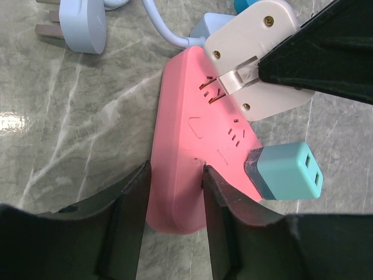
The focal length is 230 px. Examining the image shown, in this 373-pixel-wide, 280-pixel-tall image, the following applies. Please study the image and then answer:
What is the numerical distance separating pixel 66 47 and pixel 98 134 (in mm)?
61

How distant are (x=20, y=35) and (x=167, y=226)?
0.471 feet

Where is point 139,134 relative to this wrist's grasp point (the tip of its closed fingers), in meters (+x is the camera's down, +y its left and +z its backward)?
(-0.023, 0.030, -0.025)

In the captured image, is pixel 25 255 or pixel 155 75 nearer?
pixel 25 255

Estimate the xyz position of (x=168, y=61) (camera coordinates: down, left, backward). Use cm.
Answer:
(-6.7, 1.5, -19.2)

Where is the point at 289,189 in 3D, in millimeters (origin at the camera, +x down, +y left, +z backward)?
(36, -78, -170)

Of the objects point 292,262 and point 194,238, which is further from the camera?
point 194,238

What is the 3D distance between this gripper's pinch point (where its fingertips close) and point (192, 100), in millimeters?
48

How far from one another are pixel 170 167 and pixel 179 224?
0.034 meters

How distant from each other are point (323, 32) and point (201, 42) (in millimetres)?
99

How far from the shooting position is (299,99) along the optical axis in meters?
0.135

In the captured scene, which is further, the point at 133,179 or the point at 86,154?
the point at 86,154

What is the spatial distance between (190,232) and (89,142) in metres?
0.088

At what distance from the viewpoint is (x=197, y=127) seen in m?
0.156

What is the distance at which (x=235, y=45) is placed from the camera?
13.6 cm

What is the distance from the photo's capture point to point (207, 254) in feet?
0.669

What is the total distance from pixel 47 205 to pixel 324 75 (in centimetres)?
17.2

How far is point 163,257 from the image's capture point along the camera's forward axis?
0.179m

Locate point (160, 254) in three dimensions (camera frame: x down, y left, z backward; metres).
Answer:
(0.089, 0.020, -0.178)

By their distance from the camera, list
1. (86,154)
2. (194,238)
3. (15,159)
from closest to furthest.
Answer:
1. (15,159)
2. (86,154)
3. (194,238)

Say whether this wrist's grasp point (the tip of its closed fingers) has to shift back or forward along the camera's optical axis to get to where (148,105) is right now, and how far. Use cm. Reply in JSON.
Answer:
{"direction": "forward", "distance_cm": 3.0}

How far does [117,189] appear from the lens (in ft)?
0.320

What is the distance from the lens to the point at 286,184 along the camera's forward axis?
0.169 meters

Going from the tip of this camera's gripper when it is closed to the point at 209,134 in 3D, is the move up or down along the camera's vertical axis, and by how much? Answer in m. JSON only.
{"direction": "up", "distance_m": 0.023}

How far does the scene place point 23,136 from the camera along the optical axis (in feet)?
0.435

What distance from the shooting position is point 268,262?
0.041 m

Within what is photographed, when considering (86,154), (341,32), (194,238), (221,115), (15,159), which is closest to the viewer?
(341,32)
